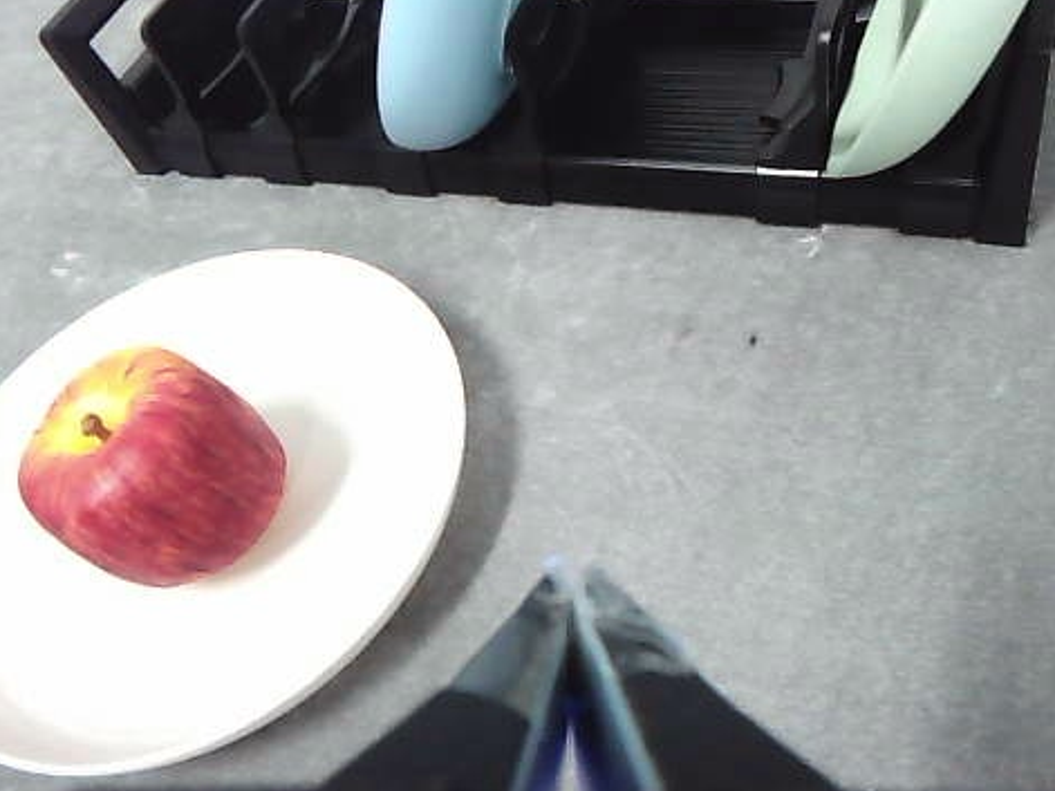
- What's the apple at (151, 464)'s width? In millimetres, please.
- Somewhere near 75 millimetres.
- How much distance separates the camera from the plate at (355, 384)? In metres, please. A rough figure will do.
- 0.37 metres.
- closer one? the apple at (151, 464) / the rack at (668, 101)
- The apple is closer to the camera.
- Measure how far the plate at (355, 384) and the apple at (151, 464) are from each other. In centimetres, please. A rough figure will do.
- ~9 centimetres
